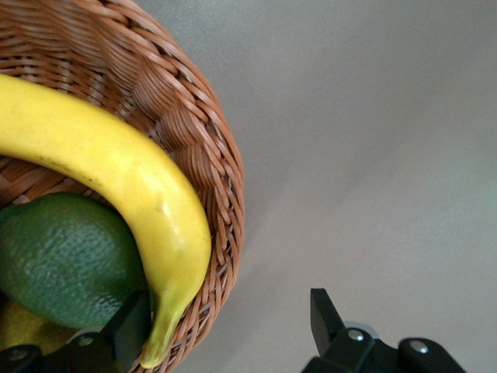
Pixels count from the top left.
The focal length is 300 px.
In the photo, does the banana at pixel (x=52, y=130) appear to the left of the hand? Yes.
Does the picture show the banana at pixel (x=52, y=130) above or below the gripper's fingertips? Above.
